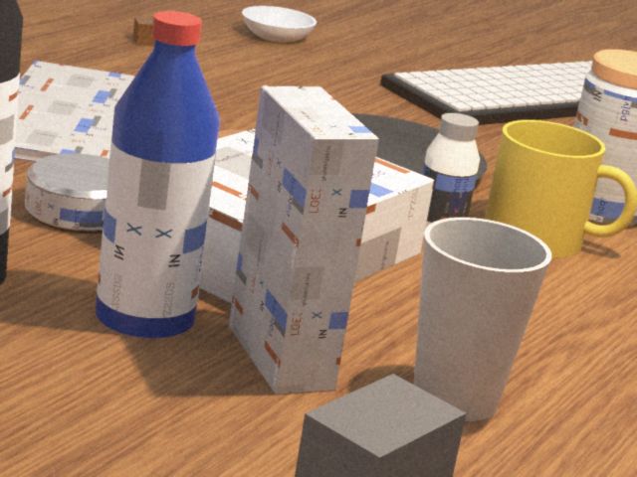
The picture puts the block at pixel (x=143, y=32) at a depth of 61.4 inches.
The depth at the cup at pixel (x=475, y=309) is 34.6 inches.
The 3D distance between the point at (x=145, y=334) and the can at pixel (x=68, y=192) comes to 6.8 inches.
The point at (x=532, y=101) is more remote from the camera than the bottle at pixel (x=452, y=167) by 14.5 inches.
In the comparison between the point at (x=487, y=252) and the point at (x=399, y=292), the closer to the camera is the point at (x=487, y=252).
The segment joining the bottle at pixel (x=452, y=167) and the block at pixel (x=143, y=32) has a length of 20.6 inches.
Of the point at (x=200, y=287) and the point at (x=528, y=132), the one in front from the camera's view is the point at (x=200, y=287).
